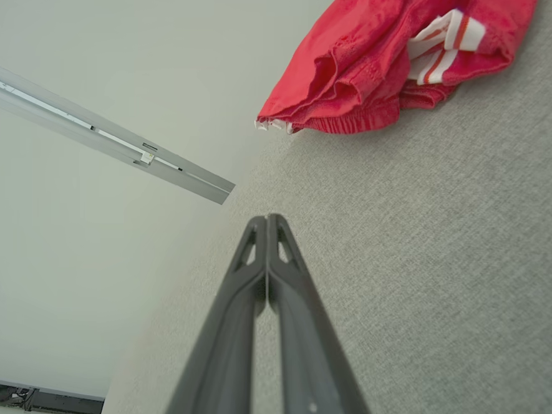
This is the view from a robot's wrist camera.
Looking at pixel (547, 358) and the garment seen at (387, 58), the one further back is the garment seen at (387, 58).
Looking at pixel (96, 210) and pixel (436, 193), the one further back is pixel (96, 210).
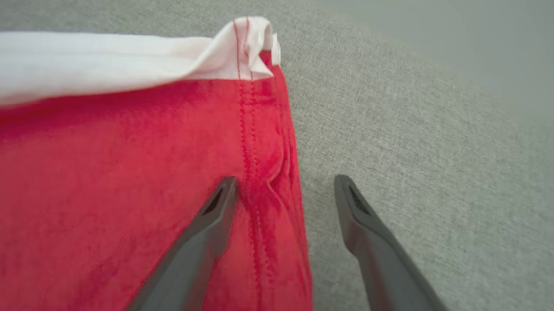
Looking at pixel (404, 203) and pixel (191, 251), the one further back is pixel (404, 203).
